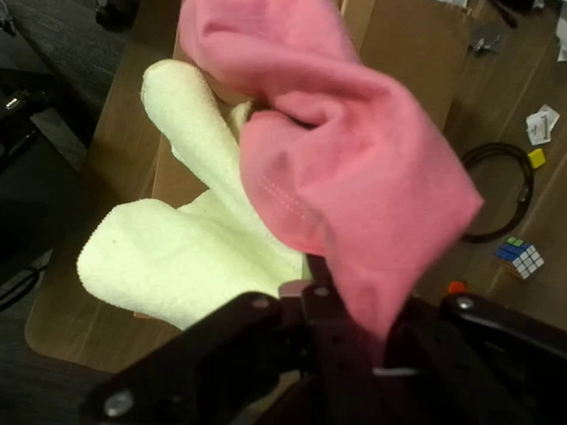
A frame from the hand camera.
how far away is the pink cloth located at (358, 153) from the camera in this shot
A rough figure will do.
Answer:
0.15 m
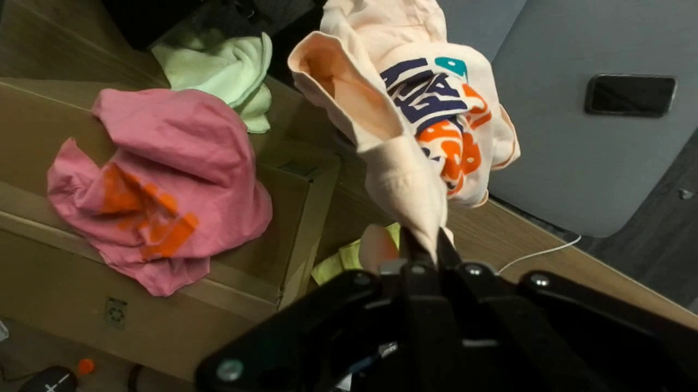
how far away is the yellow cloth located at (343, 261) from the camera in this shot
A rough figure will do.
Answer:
0.79 m
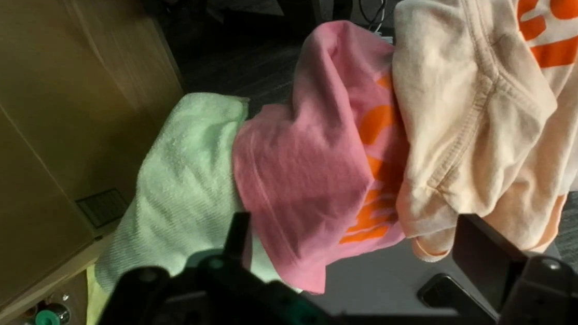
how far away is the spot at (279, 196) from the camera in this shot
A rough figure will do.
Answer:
0.24 m
